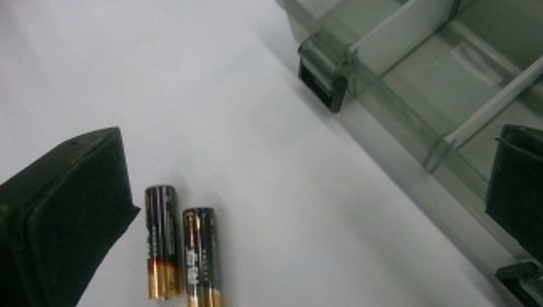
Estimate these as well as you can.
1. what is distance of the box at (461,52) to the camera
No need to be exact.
around 168 mm
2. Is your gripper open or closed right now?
My gripper is open.
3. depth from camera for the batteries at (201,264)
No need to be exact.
around 156 mm
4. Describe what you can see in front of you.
Two black-and-gold batteries lie side by side on a white surface, with a clear divided plastic box at the upper right and dark gripper fingers at the edges.
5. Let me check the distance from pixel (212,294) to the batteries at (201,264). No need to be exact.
around 13 mm
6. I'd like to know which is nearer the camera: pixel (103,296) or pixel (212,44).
pixel (103,296)
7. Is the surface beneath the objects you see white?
Yes, the surface is white.
